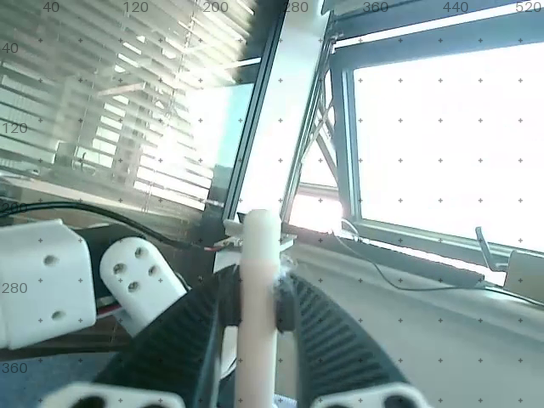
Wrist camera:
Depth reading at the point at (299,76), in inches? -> Roughly 35.5 inches.
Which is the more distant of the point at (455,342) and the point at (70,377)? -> The point at (70,377).
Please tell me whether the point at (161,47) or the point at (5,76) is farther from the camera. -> The point at (161,47).
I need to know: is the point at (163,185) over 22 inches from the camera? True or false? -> True.
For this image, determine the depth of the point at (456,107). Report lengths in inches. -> Roughly 32.2 inches.
